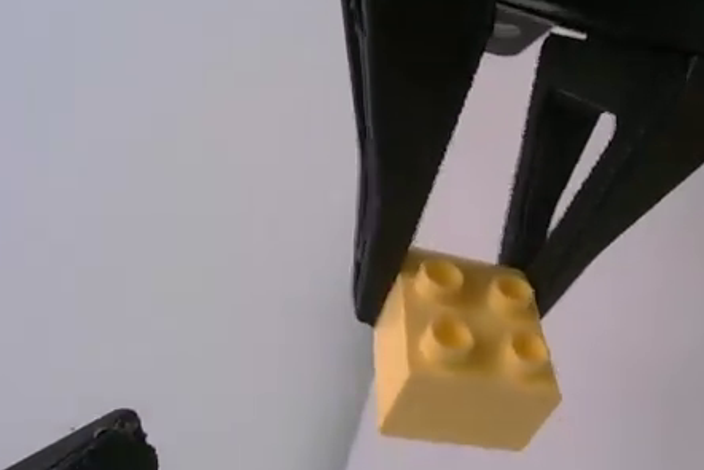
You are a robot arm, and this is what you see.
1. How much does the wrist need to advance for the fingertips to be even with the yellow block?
About 0.9 in.
